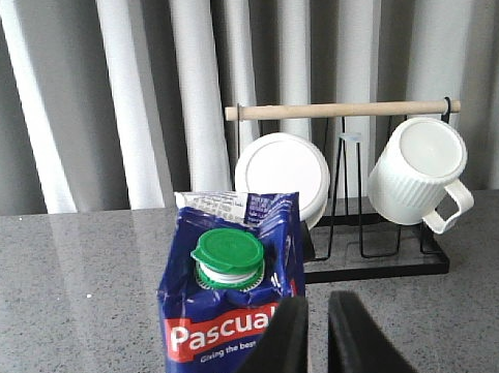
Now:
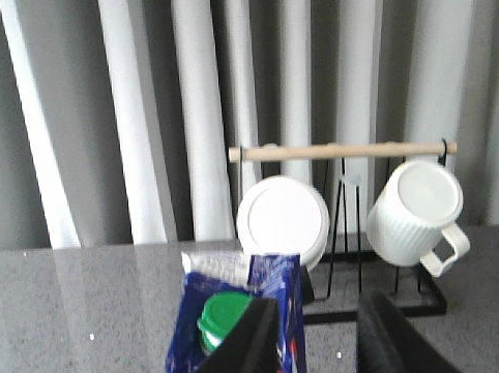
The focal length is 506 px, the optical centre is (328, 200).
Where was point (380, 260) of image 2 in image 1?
[381, 222]
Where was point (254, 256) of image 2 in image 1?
[251, 195]
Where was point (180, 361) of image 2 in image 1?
[174, 291]
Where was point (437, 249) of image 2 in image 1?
[440, 206]
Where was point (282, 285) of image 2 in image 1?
[280, 222]
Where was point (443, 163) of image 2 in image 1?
[446, 121]
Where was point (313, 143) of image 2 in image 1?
[312, 104]
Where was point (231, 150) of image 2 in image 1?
[228, 109]
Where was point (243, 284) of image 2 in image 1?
[240, 222]
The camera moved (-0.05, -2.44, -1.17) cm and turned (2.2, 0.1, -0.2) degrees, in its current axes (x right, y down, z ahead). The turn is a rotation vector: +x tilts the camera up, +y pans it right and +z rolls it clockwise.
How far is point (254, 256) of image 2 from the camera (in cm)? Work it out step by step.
Same point in image 1: (251, 195)
Lens distortion: small
Without the rotation = (251, 195) rotated by (-2.2, -0.1, 0.2) degrees = (250, 214)
Parallax in y = 214 − 256 = -42 px
Pixels from centre = 214 − 200 = 14 px
Depth = (focal length × move down − pixels from centre × move ahead) ÷ parallax = (506 × (-2.44) − 14 × (-1.17)) ÷ (-42) = (-1234.64 − (-16.38)) ÷ (-42) = -1218.26 ÷ (-42) = 29.0 cm
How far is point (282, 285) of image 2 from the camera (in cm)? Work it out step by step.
Same point in image 1: (280, 222)
Lens distortion: small
Without the rotation = (280, 222) rotated by (-2.2, -0.1, 0.2) degrees = (279, 241)
Parallax in y = 241 − 285 = -44 px
Pixels from centre = 241 − 200 = 41 px
Depth = (focal length × move down − pixels from centre × move ahead) ÷ parallax = (506 × (-2.44) − 41 × (-1.17)) ÷ (-44) = (-1234.64 − (-47.97)) ÷ (-44) = -1186.67 ÷ (-44) = 27.0 cm
